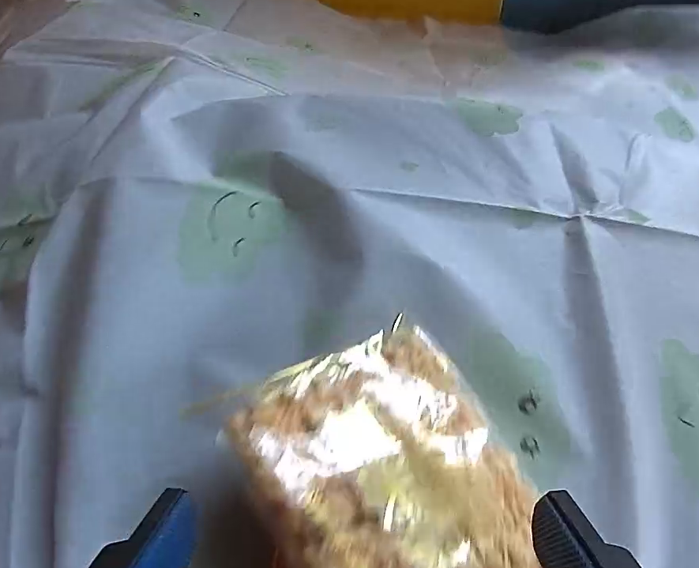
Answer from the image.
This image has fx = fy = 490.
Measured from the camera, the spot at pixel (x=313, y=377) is 133 millimetres away.
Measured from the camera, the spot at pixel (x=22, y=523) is 135 millimetres away.
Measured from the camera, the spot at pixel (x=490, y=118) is 237 millimetres away.
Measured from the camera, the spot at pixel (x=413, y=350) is 147 millimetres away.
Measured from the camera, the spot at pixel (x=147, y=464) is 144 millimetres away.
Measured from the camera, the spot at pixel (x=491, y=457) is 131 millimetres away.
